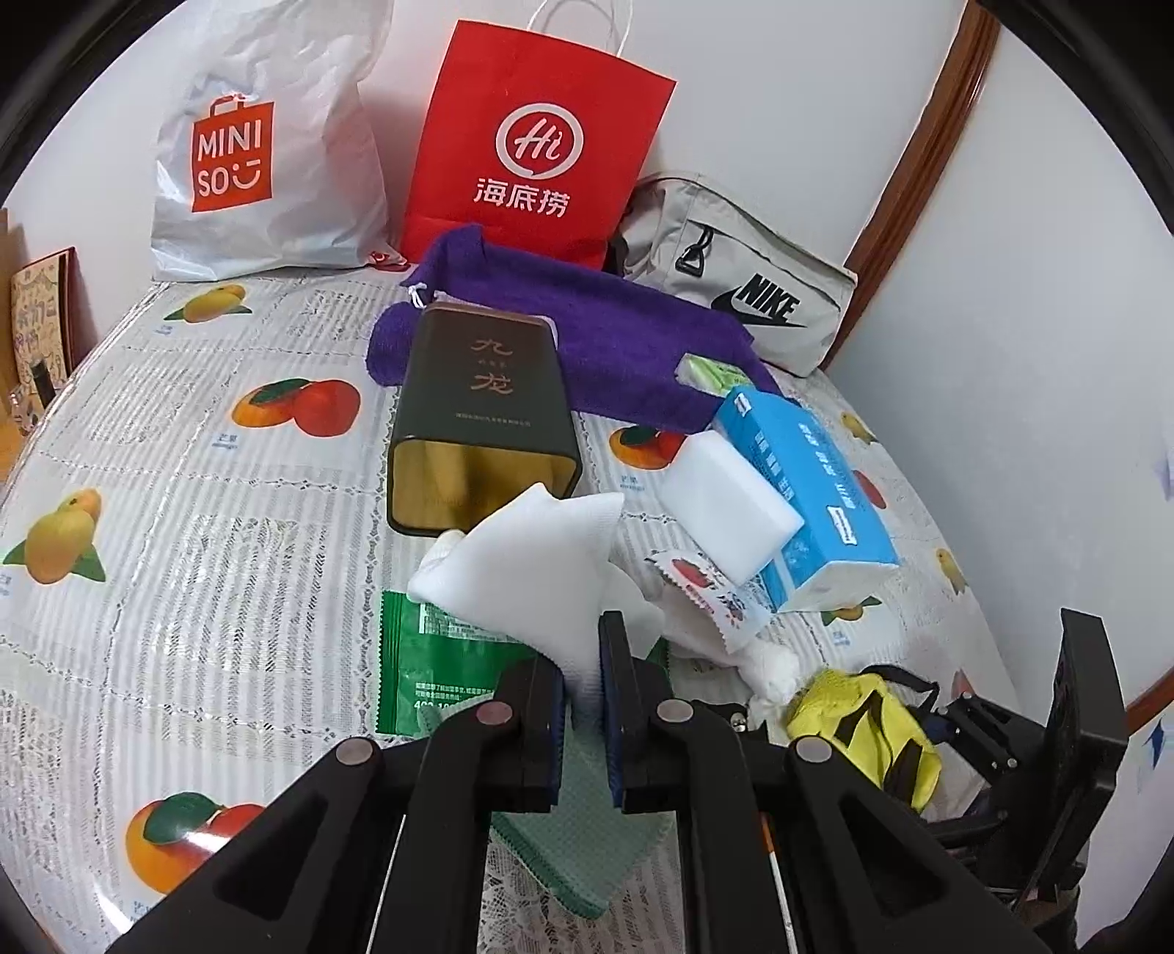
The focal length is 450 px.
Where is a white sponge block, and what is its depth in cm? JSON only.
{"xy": [731, 503], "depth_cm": 23.4}
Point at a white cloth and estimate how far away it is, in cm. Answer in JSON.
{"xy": [529, 580], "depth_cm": 12.2}
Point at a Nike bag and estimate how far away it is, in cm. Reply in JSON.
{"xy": [742, 272], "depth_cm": 44.7}
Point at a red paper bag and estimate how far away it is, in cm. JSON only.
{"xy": [536, 140], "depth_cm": 32.5}
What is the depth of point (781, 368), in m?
0.548
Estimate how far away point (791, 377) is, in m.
0.543
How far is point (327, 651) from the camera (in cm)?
15.2
